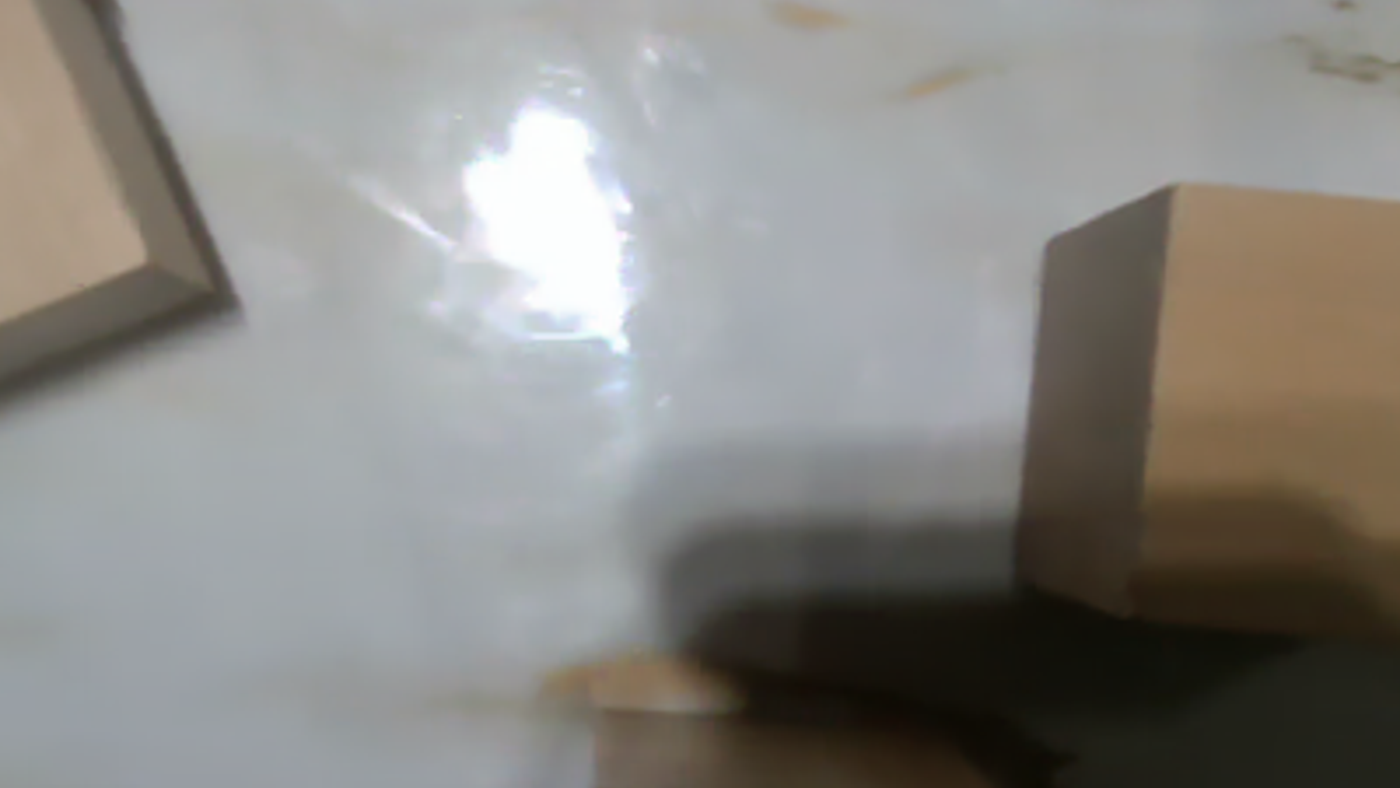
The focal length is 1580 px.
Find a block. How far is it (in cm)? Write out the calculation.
Location: (1314, 376)
Edge pixels: (1296, 630), (1336, 198)
Span in pixels = √((1336 − 1296)² + (630 − 198)²) = 434 px
Actual span ≈ 5.8 cm
Distance from the camera = focal length × actual span / span in pixels = 1580 × 5.8 / 434 = 21.1 cm
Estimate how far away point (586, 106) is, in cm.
26.5
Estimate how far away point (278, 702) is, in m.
0.276
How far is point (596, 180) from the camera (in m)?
0.266
